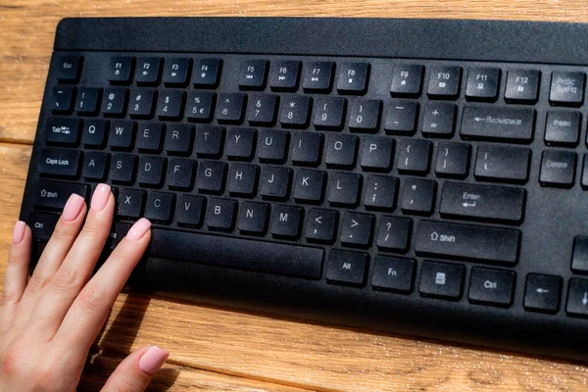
What is the depth value of point (154, 311)? Give it in mm. Just the number.
Answer: 572
Along the viewing direction, how far away is the right shift key near (467, 242)? Give it in mm. Just the number.
Answer: 498
Quick one: depth of the keyboard key near (238, 254)? Give it in mm. Just the number.
Answer: 534
camera to the enter key near (482, 202) distance pls
Give it in mm. Just the number.
Answer: 500
camera to point (539, 182) distance pls
Give it in mm. Just the number.
Answer: 496
